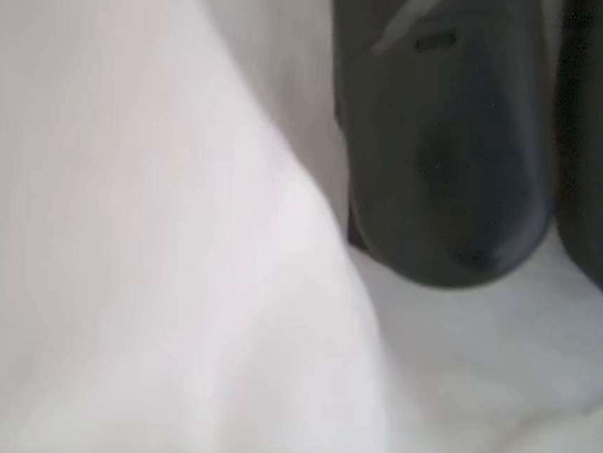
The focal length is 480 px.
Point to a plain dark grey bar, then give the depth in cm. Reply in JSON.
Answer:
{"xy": [439, 65], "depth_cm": 8.0}

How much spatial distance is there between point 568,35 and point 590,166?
0.070 ft

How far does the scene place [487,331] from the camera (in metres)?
0.10

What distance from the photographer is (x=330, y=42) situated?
9.1 cm

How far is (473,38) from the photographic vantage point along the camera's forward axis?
0.256 feet

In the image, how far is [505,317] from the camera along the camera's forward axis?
0.10 m

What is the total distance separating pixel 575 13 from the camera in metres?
0.09

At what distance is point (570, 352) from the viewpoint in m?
0.10

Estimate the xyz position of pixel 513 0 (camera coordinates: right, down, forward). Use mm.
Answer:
(32, -33, 77)

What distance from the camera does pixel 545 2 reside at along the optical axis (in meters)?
0.09

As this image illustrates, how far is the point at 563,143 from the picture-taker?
88 mm

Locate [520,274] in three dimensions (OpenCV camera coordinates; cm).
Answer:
(4.1, 0.9, 9.6)
